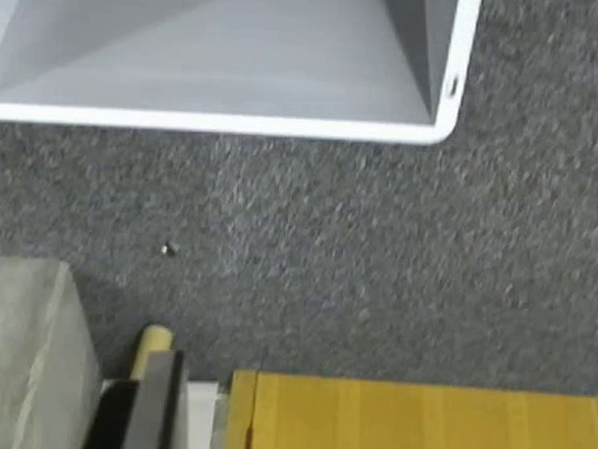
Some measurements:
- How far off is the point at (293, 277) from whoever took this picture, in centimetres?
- about 205.9 cm
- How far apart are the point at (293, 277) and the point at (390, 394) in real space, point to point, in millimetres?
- about 523 mm
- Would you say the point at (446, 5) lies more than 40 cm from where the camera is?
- yes
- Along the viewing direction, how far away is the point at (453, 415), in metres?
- about 2.332 m
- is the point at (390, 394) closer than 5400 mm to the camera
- yes
